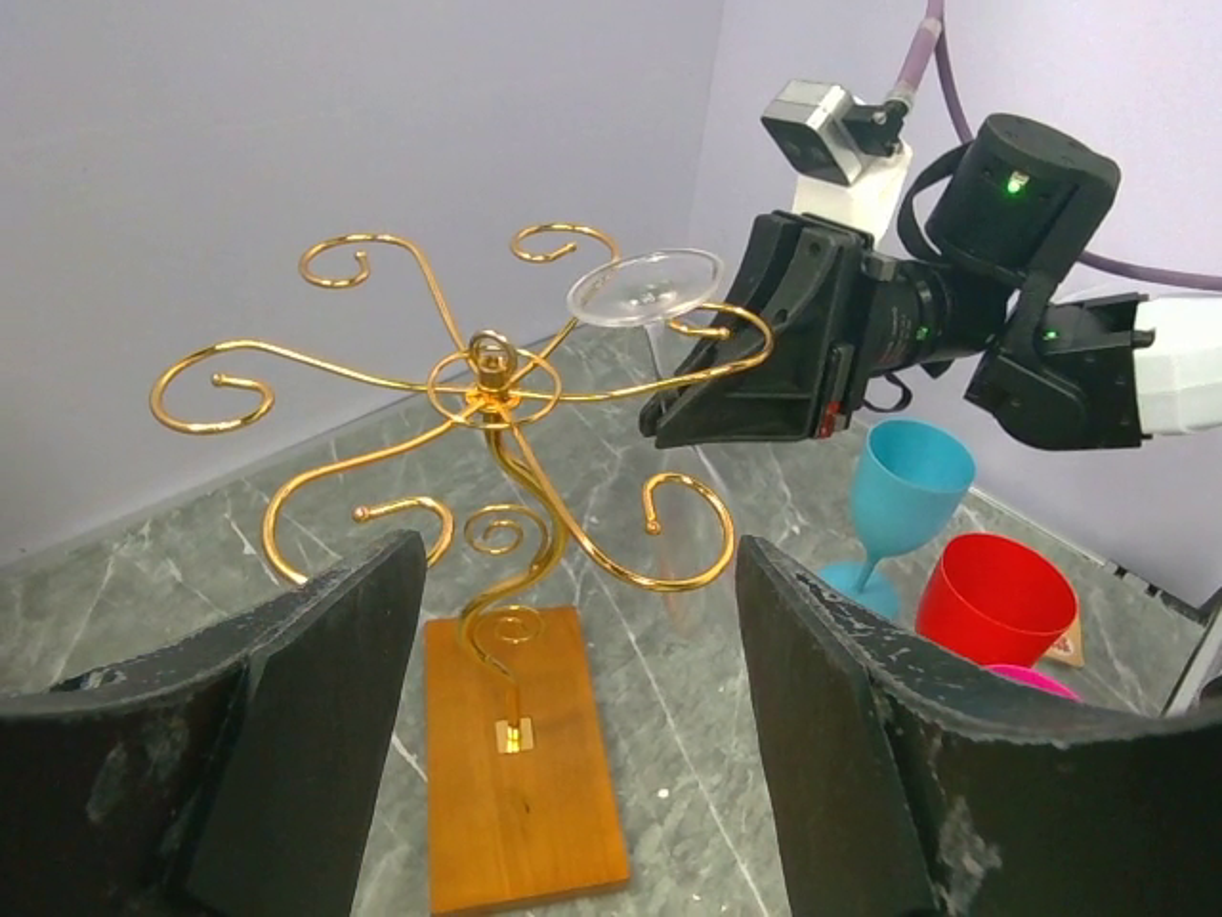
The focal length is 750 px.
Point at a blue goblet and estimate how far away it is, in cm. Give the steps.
Pixel: (909, 501)
Edges: (852, 489), (936, 536)
Span in the image = √((936 − 852)² + (536 − 489)²) = 96 px
Actual span ≈ 6.9 cm
Distance from the camera = focal length × actual span / span in the image = 750 × 6.9 / 96 = 53.9 cm
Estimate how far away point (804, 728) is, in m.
0.105
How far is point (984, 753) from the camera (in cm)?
5.8
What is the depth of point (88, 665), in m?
0.553
